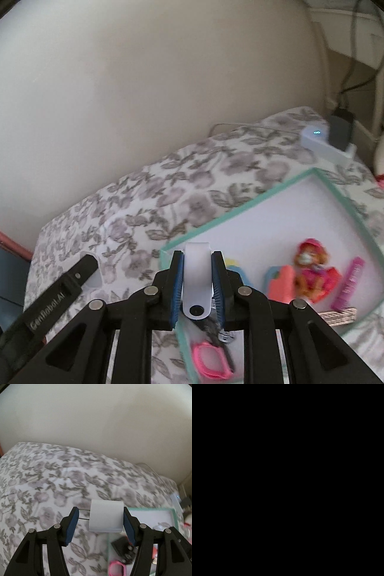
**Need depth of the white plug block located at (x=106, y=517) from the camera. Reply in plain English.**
9.9 cm.

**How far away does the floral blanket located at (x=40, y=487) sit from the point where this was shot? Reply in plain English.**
Around 29.9 cm.

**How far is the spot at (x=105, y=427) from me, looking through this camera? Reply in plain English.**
The spot at (x=105, y=427) sits about 39.0 cm away.

